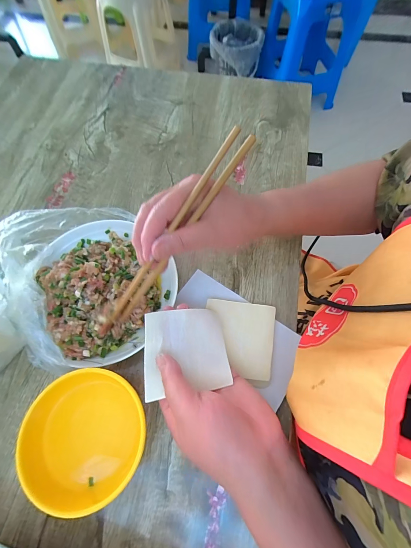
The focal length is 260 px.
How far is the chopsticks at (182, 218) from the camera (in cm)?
25.6
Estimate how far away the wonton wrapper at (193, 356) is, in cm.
26.2
